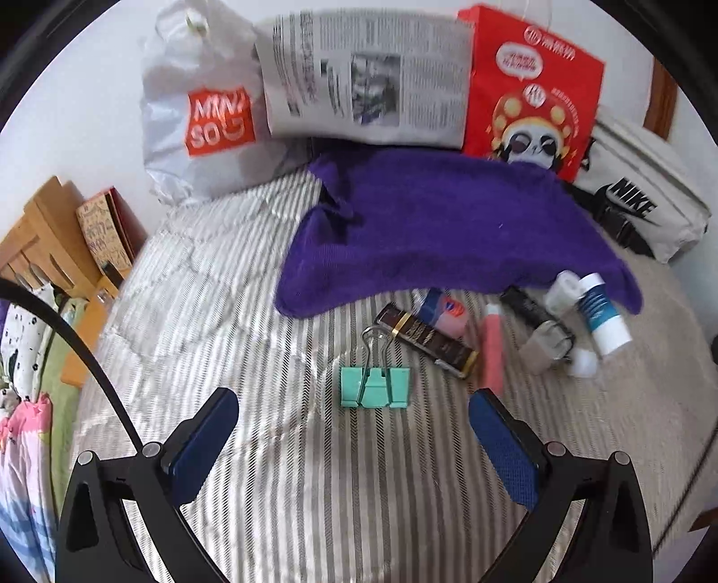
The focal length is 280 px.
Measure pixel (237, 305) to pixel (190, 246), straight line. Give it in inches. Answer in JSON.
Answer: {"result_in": 4.8}
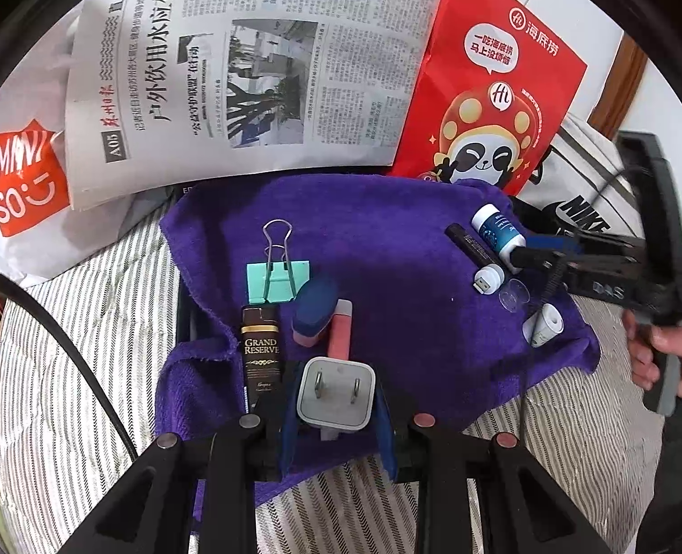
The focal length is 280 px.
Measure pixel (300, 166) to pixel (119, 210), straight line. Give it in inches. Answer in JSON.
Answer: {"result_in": 6.4}
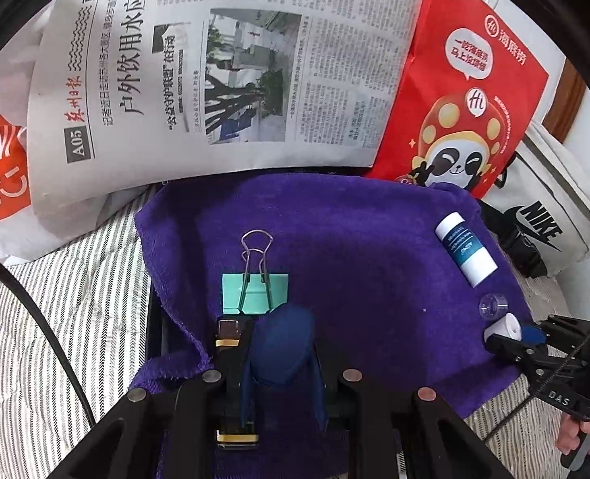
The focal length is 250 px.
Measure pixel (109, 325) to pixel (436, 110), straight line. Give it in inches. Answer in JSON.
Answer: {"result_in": 13.1}
